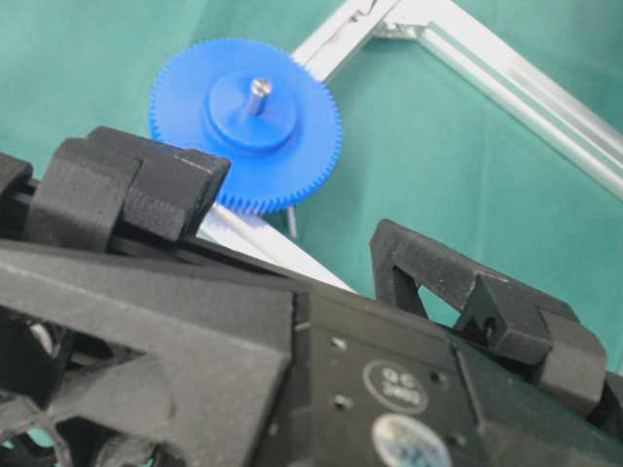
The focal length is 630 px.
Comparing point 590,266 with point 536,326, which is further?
point 590,266

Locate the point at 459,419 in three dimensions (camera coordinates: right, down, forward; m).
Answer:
(0.022, 0.025, 0.090)

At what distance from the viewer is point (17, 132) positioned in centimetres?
40.7

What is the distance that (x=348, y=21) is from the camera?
44.3 centimetres

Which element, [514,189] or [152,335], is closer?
[152,335]

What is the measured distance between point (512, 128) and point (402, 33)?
0.349 feet

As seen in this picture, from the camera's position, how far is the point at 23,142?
406 millimetres

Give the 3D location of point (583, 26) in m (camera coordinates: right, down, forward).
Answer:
(0.225, -0.176, 0.514)

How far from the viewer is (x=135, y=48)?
17.52 inches

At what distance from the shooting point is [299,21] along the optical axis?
1.475 ft

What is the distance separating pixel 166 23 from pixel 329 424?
42.5 cm

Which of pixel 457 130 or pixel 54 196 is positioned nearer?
pixel 54 196

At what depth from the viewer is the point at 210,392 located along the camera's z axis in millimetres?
89

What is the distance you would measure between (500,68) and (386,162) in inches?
4.59

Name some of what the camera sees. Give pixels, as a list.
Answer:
- shaft (258,92)
- gear (246,123)

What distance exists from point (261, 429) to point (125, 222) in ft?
0.182

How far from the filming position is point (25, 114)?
414 millimetres

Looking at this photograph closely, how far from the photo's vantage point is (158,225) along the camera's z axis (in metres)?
0.125
